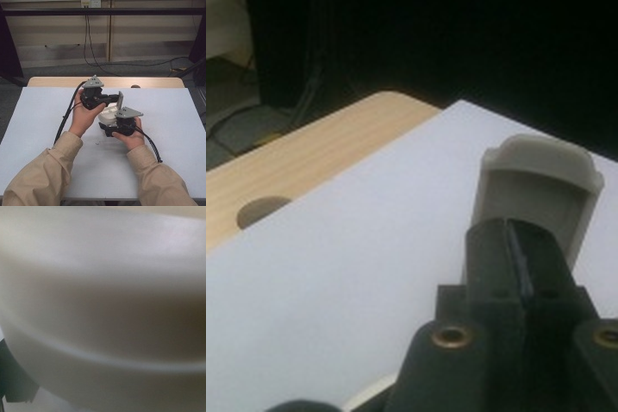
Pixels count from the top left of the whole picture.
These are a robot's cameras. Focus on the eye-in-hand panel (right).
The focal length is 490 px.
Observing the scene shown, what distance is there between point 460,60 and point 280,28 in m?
0.68

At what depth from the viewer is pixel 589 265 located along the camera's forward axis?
1.128 ft

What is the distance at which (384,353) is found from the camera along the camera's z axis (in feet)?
0.92

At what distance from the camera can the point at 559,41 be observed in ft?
2.51

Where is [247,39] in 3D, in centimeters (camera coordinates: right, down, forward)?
(-55.3, -56.5, 172.6)

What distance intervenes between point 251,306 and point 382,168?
17.3cm

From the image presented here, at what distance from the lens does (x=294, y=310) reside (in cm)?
30.0

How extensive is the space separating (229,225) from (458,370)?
357 millimetres

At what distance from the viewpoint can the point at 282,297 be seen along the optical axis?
12.12 inches

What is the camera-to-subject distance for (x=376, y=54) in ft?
3.88

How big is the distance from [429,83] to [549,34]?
33.4 centimetres

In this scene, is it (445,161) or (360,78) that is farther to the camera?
(360,78)

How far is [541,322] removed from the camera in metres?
0.08

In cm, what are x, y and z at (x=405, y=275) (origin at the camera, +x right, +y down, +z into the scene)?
(-0.4, 4.7, 32.8)

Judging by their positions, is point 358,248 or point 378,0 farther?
point 378,0

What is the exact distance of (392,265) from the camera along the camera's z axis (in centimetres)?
33.4

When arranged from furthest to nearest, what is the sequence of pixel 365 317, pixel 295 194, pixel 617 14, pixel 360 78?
pixel 360 78 → pixel 617 14 → pixel 295 194 → pixel 365 317

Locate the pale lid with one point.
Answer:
(539, 183)
